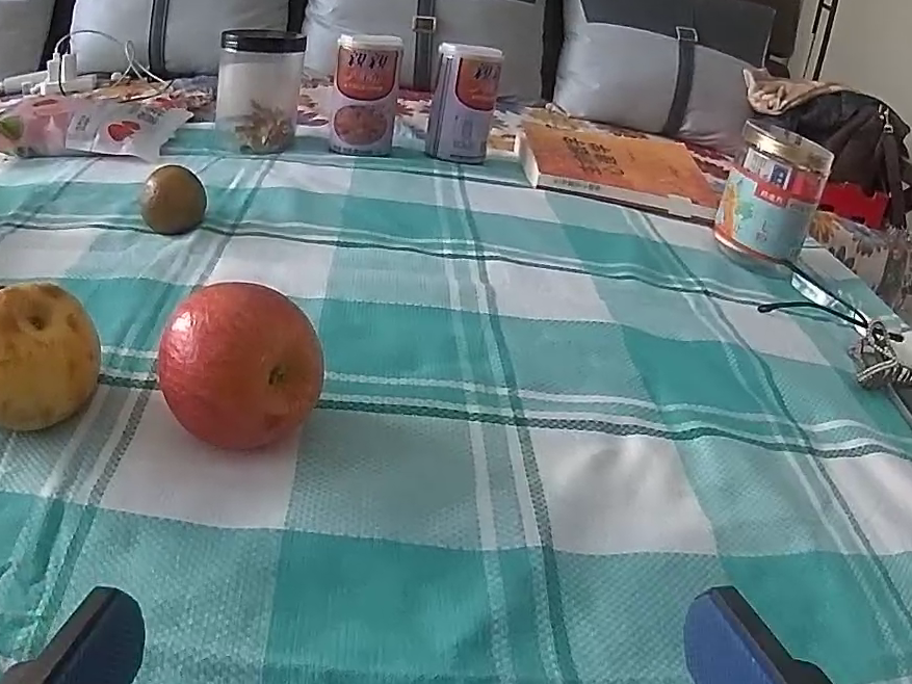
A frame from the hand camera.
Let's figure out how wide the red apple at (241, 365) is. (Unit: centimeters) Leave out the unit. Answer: 6.6
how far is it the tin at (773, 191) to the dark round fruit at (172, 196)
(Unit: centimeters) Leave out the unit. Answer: 49.0
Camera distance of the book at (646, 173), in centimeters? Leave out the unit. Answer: 61.1
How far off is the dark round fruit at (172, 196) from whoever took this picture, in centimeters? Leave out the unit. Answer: 40.1
